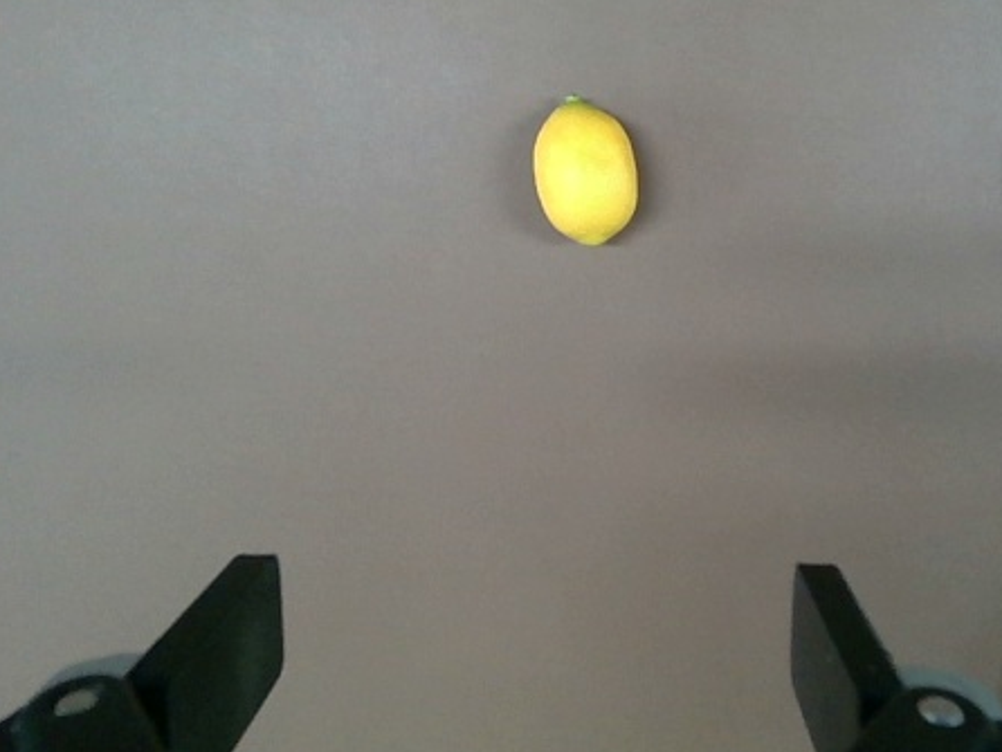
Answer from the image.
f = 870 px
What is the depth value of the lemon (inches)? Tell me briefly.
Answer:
Roughly 20.6in from the viewpoint.
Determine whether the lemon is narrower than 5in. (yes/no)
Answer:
Yes
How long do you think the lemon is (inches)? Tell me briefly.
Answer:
About 3.4in, I think.
